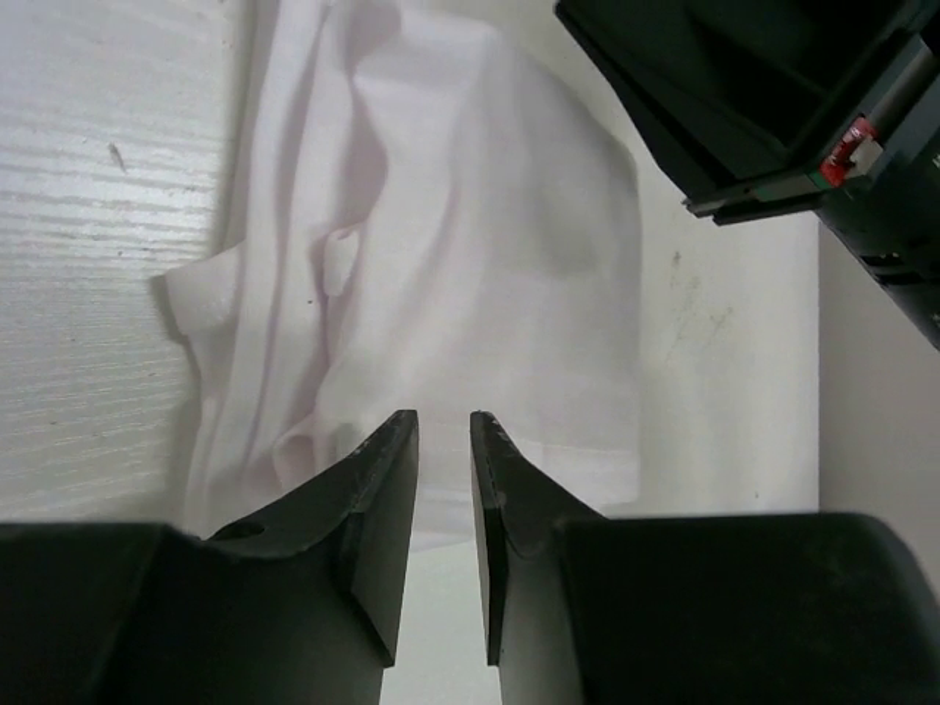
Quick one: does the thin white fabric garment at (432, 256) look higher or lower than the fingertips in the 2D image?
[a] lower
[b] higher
b
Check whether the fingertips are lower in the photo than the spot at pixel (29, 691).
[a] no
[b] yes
a
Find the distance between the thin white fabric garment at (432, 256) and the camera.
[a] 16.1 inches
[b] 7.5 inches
b
